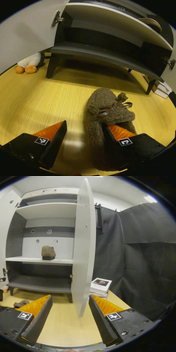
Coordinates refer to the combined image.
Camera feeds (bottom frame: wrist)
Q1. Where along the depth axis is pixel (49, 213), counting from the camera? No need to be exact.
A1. 46 cm or so.

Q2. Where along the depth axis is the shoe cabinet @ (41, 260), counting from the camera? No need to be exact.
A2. 36 cm or so.

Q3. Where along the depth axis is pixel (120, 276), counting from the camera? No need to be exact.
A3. 110 cm or so.

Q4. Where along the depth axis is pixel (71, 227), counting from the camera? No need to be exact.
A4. 61 cm or so.

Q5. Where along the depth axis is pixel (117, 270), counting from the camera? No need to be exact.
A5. 108 cm or so.

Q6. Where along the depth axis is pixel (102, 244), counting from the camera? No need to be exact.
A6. 99 cm or so.

